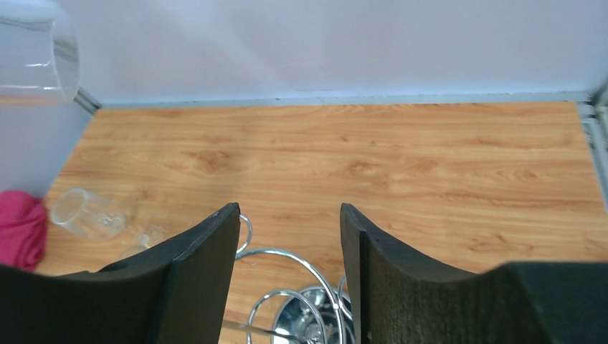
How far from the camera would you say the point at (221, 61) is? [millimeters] About 658 mm from the camera.
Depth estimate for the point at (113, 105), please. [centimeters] It's about 85.1 cm away.
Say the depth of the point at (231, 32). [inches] Close to 23.1 in.
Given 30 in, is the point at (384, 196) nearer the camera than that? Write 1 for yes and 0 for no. 1
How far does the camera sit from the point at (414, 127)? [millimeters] That's 588 mm.
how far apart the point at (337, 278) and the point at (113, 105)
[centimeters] My estimate is 76.9 cm.
